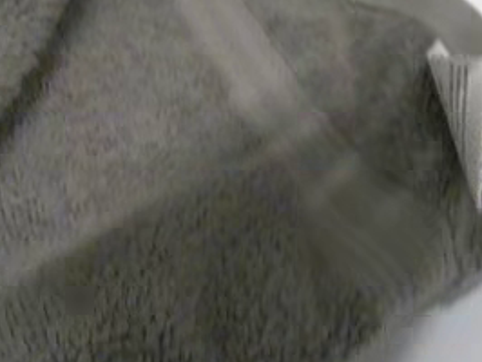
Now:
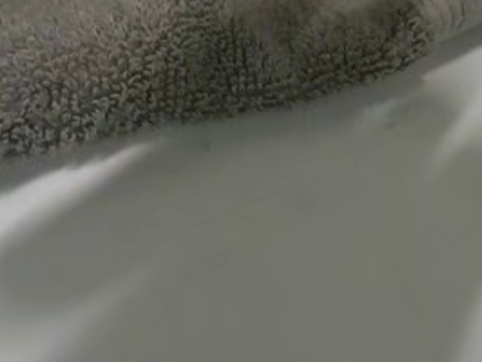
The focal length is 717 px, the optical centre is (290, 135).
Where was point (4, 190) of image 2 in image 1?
out of view
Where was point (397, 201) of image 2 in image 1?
out of view
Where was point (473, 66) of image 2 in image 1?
[424, 334]
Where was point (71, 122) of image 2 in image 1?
out of view
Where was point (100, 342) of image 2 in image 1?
out of view
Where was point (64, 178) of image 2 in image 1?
out of view
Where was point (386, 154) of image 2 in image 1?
out of view
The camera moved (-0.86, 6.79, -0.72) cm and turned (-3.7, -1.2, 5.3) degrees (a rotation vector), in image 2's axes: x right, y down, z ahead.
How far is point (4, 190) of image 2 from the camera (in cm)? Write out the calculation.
Same point in image 1: out of view, so can't triangulate
Depth by eye ≈ 15.7 cm
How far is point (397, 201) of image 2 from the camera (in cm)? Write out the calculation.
Same point in image 1: out of view, so can't triangulate
Depth by eye ≈ 18.9 cm
